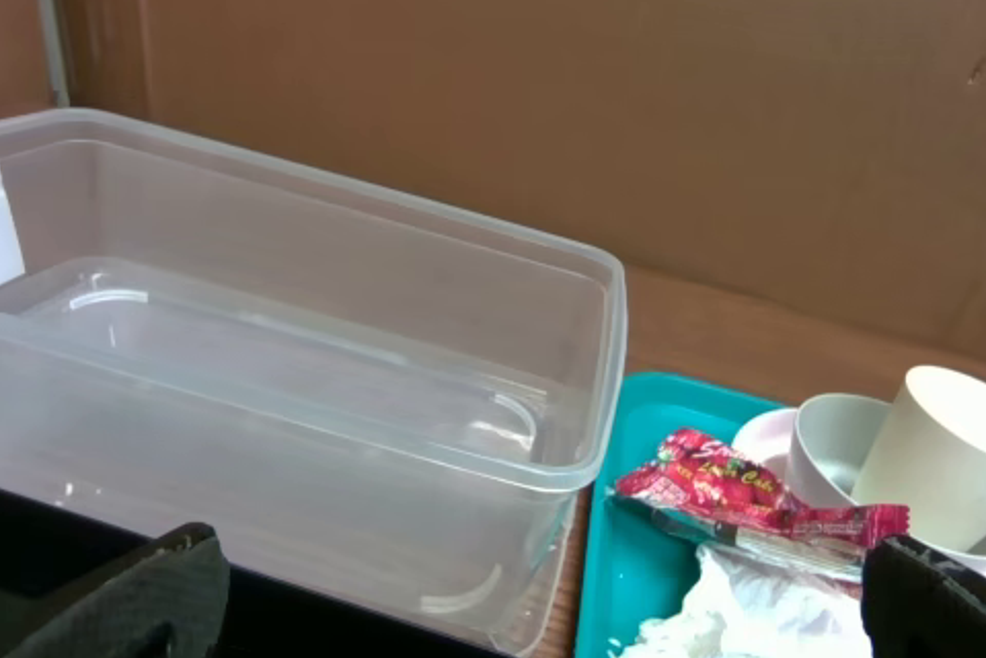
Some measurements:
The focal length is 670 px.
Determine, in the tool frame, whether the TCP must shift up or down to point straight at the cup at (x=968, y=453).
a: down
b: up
a: down
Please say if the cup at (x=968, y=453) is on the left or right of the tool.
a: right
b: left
a: right
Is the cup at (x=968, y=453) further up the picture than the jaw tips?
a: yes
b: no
a: yes
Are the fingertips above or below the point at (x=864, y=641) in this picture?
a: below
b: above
b: above
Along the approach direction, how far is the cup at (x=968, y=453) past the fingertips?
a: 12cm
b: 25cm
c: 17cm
c: 17cm
